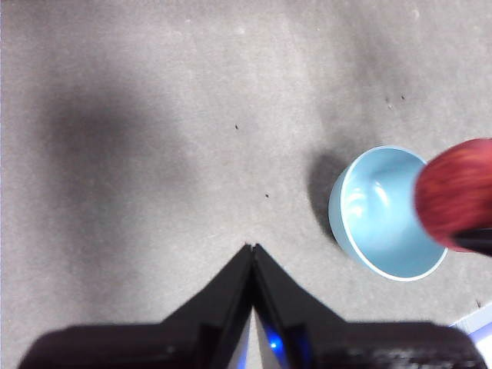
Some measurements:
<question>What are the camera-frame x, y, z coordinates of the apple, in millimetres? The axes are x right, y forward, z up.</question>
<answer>123, 212, -6</answer>
